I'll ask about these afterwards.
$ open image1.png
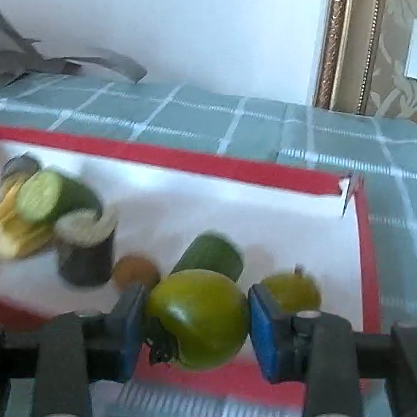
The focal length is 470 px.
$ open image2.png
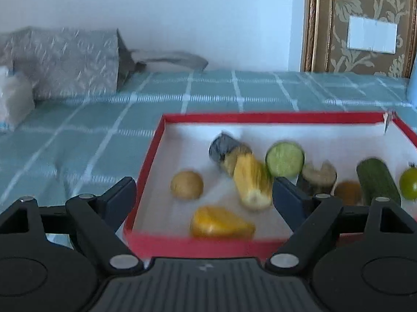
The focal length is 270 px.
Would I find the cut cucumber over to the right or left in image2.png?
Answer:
right
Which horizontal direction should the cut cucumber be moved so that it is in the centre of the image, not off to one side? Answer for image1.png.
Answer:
right
